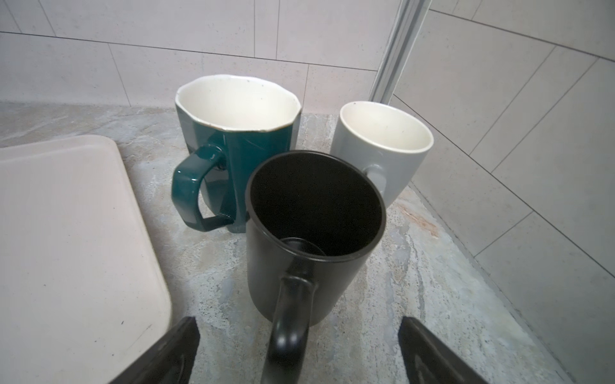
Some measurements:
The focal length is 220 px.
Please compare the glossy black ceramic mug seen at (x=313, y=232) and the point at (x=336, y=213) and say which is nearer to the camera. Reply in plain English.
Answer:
The point at (x=336, y=213).
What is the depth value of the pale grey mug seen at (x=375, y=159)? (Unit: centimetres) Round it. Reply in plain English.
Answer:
Roughly 16 cm.
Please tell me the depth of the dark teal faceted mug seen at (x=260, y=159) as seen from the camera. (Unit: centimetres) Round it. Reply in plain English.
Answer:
It's 14 cm away.
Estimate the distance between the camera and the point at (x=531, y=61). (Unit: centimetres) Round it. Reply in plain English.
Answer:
Close to 23 cm.
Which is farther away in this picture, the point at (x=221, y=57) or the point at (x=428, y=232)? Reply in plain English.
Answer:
Looks like the point at (x=221, y=57).
